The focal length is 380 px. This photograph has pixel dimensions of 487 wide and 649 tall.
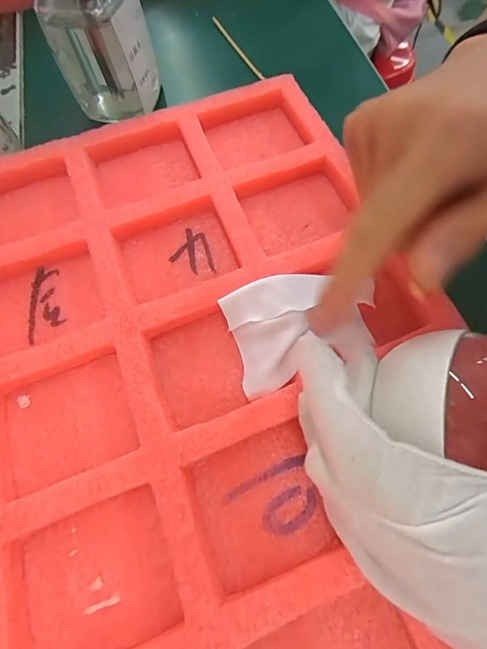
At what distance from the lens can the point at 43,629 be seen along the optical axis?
7.00 inches

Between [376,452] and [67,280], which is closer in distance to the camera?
[376,452]

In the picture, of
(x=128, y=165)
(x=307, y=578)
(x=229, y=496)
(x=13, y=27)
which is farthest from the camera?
(x=13, y=27)

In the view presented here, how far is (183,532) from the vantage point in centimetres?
17.3

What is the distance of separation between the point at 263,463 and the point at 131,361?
0.083m

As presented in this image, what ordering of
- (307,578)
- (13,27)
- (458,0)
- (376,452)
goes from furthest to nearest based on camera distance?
1. (458,0)
2. (13,27)
3. (307,578)
4. (376,452)

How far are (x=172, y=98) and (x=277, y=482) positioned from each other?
51.8 centimetres

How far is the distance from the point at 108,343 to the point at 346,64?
0.644m

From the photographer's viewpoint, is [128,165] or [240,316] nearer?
[240,316]

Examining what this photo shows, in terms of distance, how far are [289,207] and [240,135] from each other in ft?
0.241

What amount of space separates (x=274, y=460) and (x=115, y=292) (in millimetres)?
122

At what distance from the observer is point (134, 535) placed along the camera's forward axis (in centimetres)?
18.7

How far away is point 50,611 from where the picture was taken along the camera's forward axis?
179mm

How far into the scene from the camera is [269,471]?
0.629ft

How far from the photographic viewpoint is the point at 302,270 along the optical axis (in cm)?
21.1

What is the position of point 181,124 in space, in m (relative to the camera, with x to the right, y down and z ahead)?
(-0.042, -0.139, 0.252)

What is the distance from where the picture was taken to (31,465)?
20.0 cm

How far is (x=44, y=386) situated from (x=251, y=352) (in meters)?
0.112

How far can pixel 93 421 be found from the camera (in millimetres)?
204

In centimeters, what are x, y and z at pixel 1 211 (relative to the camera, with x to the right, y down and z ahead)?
(-16.1, -7.7, 25.4)

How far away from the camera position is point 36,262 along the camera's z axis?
0.231m

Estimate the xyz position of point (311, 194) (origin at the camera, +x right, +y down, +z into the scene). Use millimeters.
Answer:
(46, -87, 245)

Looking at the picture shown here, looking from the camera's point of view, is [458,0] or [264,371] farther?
[458,0]
